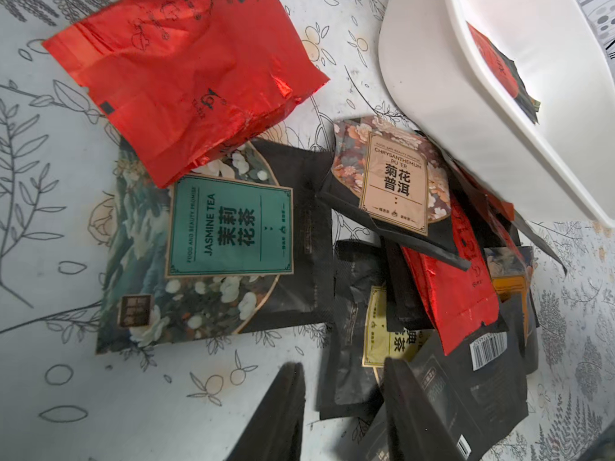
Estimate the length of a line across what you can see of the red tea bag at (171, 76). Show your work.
True span: about 8.1 cm
Opposite edges: (105, 114), (285, 12)
Apparent span = sqrt((285 - 105)^2 + (114 - 12)^2) = 207 px
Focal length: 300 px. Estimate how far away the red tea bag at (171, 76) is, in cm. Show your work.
Distance = focal length * true span / apparent span = 300 * 8.1 / 207 = 11.7 cm
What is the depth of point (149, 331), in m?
0.103
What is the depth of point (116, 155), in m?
0.110
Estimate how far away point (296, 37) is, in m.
0.140
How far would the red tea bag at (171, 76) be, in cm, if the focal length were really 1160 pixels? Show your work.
Distance = focal length * true span / apparent span = 1160 * 8.1 / 207 = 45.4 cm
